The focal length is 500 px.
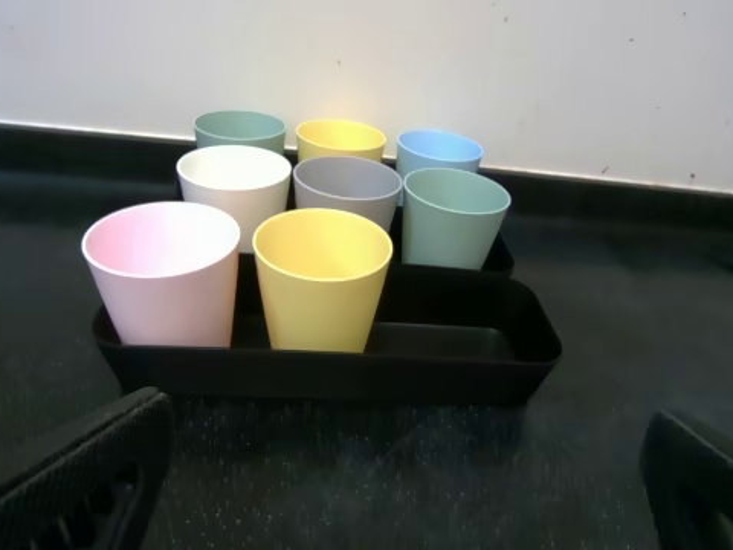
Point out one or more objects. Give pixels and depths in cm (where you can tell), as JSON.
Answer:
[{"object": "pink cup", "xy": [164, 272]}, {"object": "tray", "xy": [439, 359], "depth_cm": 27.9}]

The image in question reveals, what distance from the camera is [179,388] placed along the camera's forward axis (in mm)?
289

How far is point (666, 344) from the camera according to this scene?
1.289 feet

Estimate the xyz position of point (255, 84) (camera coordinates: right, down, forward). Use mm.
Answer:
(-111, -192, 502)

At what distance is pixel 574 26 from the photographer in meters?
0.46

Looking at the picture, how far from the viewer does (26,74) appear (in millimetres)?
492

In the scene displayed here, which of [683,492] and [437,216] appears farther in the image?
[437,216]

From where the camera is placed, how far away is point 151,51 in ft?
1.58

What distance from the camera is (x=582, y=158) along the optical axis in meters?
0.54

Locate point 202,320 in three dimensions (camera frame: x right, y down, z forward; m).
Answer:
(-0.088, 0.024, 0.269)

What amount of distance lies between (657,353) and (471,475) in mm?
211

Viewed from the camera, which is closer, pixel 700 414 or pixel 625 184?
pixel 700 414

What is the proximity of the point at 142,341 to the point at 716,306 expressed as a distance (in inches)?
19.10

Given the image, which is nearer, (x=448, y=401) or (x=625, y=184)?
(x=448, y=401)

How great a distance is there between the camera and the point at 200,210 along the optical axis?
29.5cm

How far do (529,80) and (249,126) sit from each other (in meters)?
0.28

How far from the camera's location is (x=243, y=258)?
0.34 meters

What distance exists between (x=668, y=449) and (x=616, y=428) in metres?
0.26
